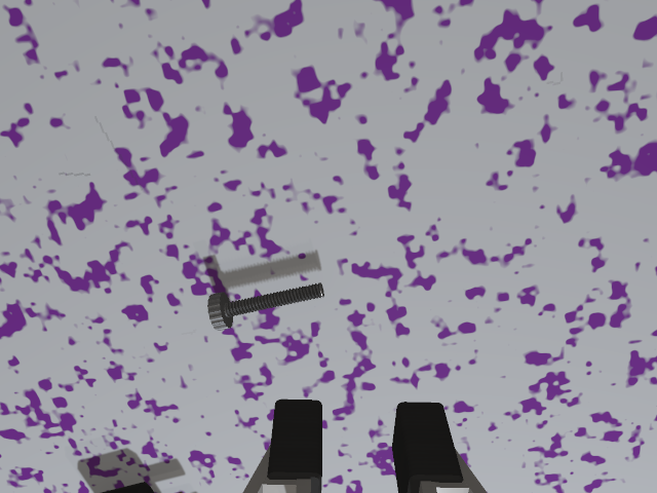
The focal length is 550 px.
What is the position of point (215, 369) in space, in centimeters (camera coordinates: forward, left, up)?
(23.3, 4.8, -5.2)

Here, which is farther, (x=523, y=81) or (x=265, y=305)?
(x=265, y=305)

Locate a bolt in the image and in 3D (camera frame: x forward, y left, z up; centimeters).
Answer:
(229, 308), at (20.9, 3.8, -2.4)

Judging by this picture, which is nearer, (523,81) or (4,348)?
(523,81)

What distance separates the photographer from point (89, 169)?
197 millimetres

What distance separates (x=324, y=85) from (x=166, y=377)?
0.139 m

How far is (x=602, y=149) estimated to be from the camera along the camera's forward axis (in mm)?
191

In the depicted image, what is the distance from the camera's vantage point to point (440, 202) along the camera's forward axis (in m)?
0.200

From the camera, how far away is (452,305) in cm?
21.8

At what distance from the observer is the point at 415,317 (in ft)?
0.724

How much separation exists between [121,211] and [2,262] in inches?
2.15

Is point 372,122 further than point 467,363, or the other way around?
point 467,363

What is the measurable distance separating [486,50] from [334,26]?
1.97 inches

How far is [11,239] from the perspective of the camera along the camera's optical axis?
0.209 m

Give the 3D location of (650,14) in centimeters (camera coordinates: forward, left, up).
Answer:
(17.3, -10.2, 7.3)

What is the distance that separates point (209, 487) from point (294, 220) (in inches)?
5.68

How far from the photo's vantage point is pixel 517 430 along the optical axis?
244 mm

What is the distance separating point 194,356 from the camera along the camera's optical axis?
0.756 ft
